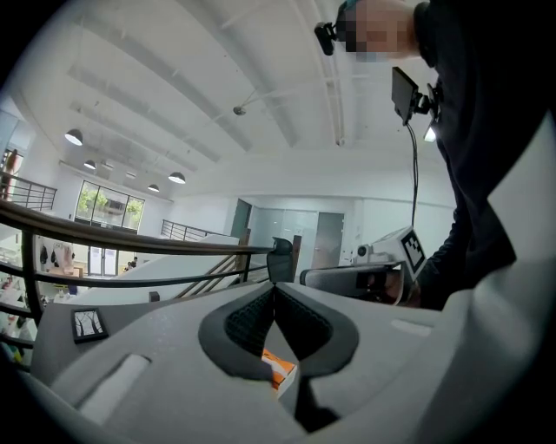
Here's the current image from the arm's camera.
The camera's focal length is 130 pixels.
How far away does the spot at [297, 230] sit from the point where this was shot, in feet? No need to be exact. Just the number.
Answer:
15
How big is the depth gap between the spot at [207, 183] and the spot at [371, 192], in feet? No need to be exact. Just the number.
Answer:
6
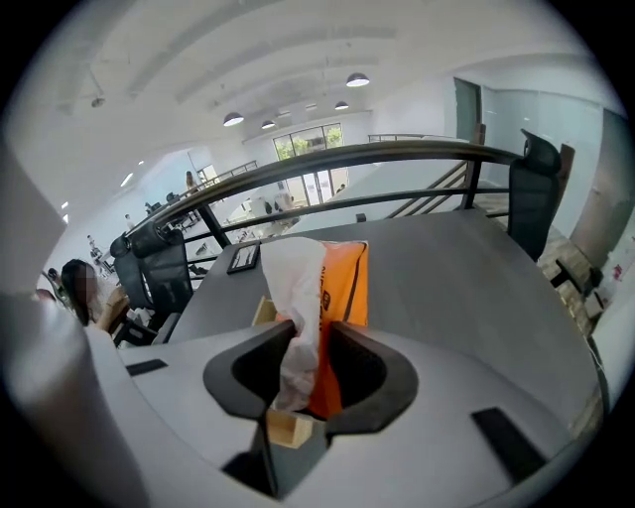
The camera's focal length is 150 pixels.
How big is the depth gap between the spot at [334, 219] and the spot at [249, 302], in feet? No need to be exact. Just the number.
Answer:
6
